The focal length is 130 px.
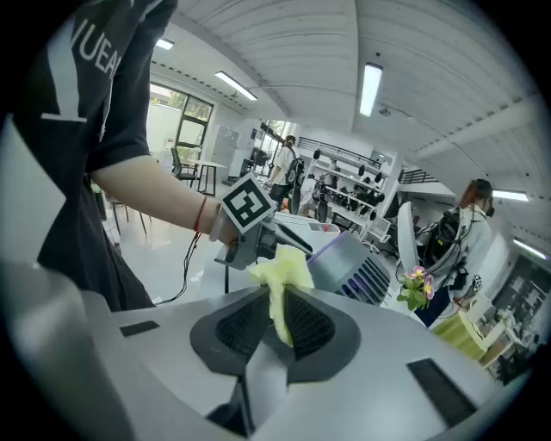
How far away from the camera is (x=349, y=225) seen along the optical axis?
109.18 inches

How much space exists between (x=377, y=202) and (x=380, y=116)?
6.235ft

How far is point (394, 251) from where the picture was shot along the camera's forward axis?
9.705 feet

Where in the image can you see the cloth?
(280, 276)

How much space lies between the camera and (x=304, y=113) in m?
3.08

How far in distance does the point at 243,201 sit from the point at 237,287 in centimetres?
18.7

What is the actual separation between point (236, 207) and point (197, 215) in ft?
0.23

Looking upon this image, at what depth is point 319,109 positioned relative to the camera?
2614 mm

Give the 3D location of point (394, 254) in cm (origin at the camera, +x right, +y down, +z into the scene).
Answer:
(328.4, 95.4, 287.5)

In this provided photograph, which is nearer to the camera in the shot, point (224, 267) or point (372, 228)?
point (224, 267)

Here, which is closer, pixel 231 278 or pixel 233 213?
pixel 233 213

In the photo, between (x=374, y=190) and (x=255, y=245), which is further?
(x=374, y=190)

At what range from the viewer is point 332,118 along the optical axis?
277.9cm

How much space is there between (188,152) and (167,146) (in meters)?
0.72

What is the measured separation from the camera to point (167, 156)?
2.82 meters

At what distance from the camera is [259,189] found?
0.17 meters

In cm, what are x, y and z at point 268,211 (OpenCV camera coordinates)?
(-1.4, -1.3, 17.7)

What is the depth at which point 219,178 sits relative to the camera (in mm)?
4150
